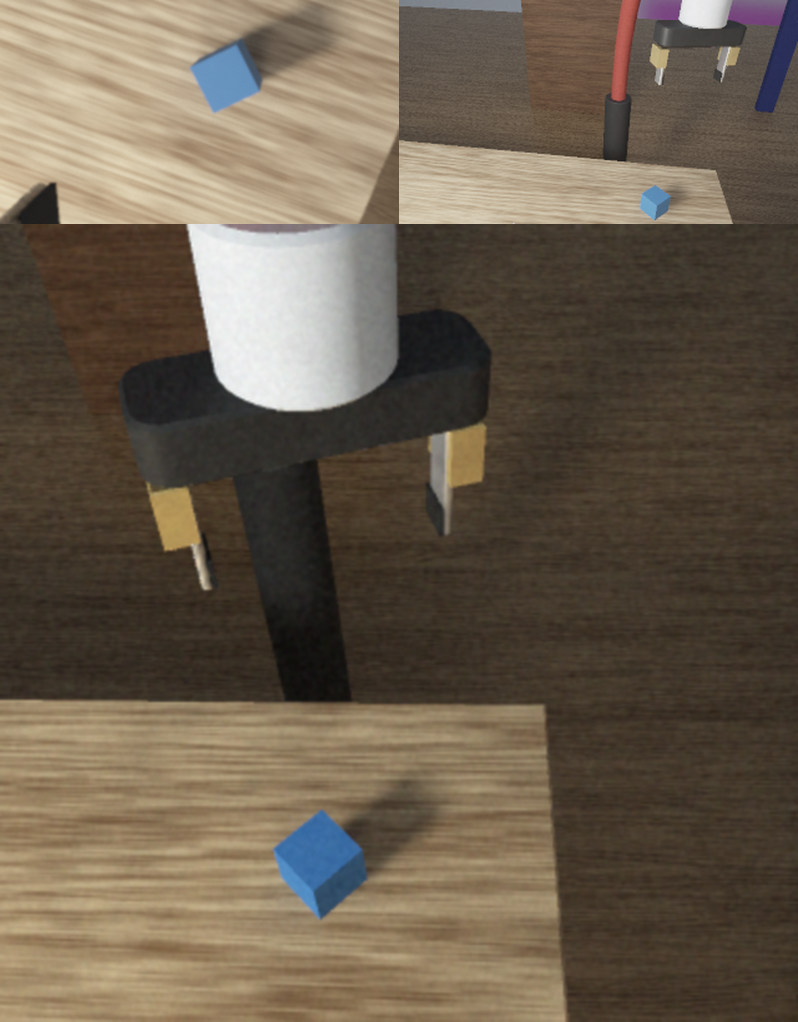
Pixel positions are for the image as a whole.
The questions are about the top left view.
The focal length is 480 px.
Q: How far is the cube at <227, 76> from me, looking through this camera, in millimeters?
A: 375
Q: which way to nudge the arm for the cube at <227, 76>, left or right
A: left
